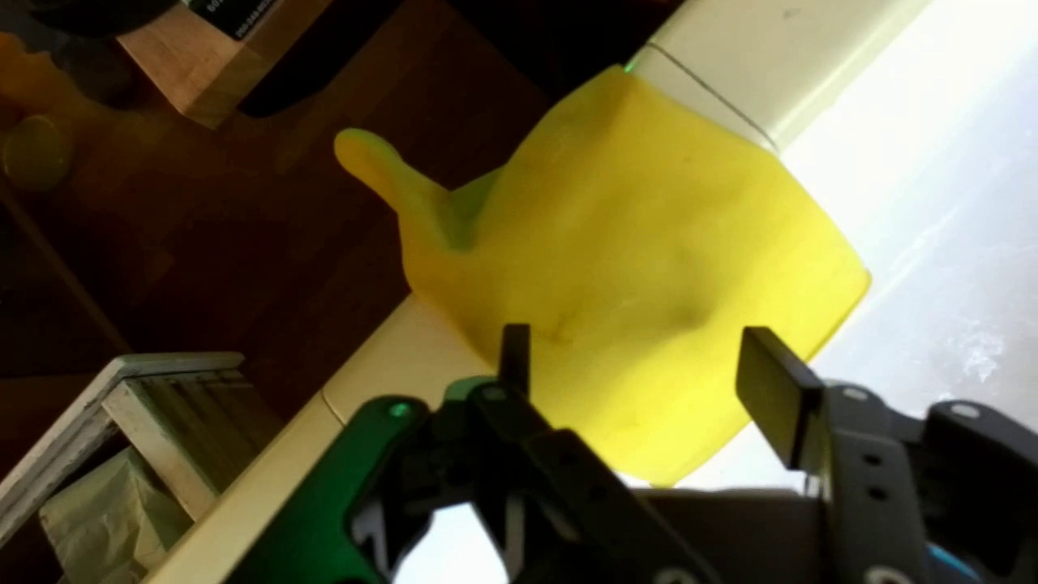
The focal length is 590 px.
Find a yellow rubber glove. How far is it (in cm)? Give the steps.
Position in the image: (648, 244)
Endpoints: (476, 351), (698, 115)
Size in the image = √((698 − 476)² + (351 − 115)²) = 324 px
Physical size ≈ 9.5 cm
Distance from the camera = focal length × physical size ÷ size in the image = 590 × 9.5 ÷ 324 = 17.3 cm
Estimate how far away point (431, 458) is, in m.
0.11
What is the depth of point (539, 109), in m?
1.10
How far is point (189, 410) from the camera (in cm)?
36.8
